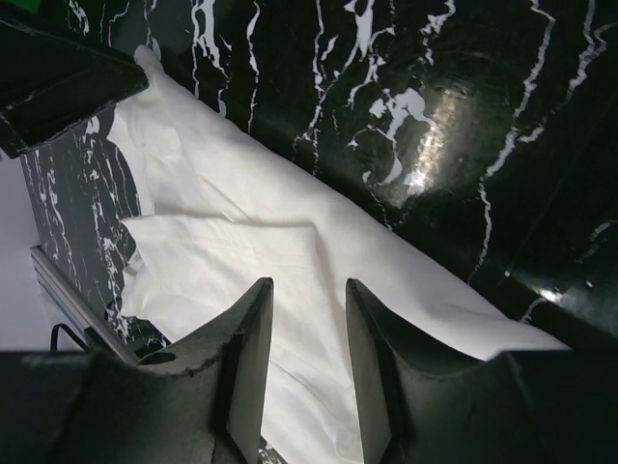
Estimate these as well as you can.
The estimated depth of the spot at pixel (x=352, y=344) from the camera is 0.131 m.
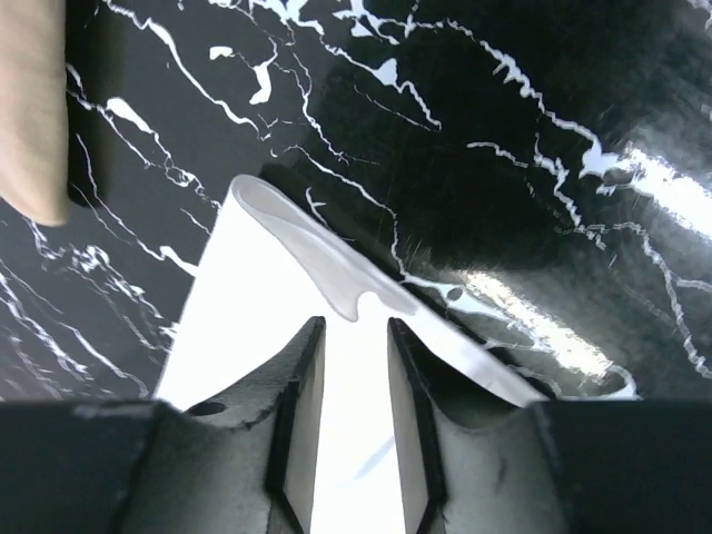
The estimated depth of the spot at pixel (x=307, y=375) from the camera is 0.098 m.
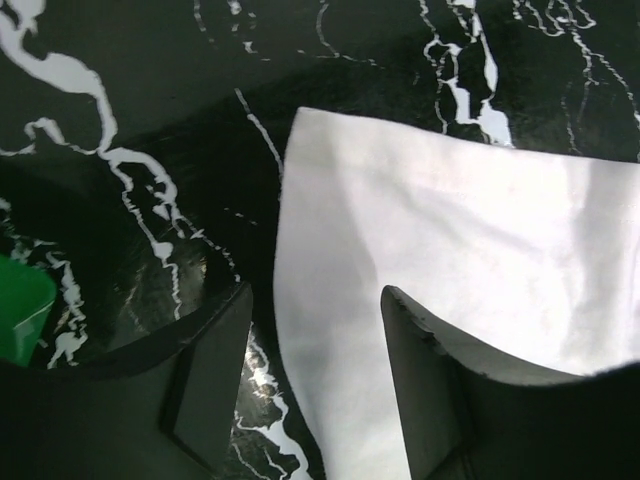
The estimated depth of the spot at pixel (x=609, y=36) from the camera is 0.153 m.
